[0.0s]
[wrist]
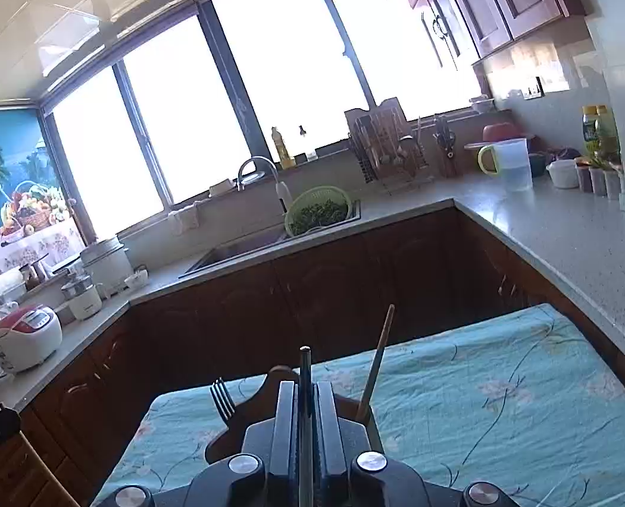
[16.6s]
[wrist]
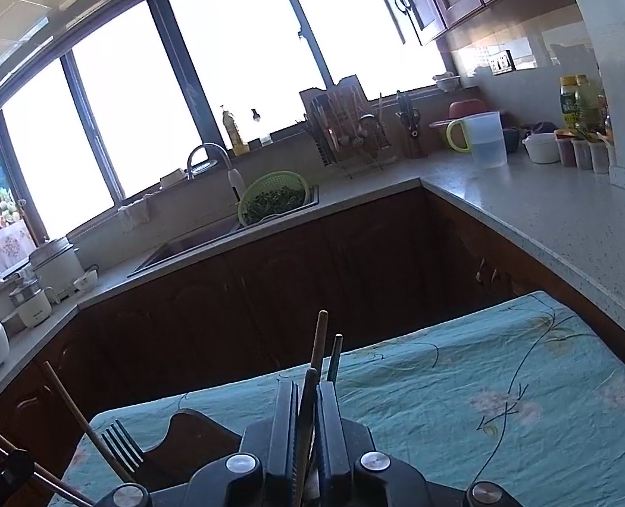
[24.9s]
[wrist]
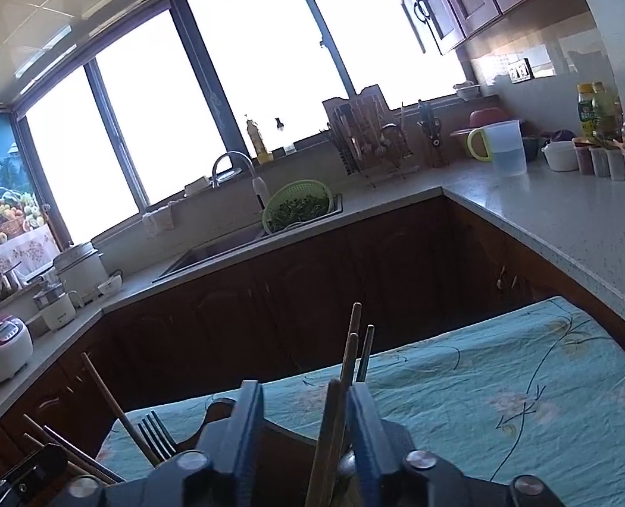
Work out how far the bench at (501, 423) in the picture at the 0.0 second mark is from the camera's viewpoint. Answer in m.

0.33

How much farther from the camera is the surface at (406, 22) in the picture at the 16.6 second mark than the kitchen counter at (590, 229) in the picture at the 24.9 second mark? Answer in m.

1.01

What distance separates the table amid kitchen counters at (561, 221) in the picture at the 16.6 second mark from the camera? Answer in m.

0.49

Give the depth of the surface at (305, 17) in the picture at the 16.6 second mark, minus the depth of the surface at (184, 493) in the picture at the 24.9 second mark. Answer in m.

1.64

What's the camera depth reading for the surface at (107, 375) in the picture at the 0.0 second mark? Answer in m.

1.24

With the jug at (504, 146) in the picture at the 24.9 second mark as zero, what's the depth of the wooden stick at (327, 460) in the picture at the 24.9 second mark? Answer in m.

-0.79

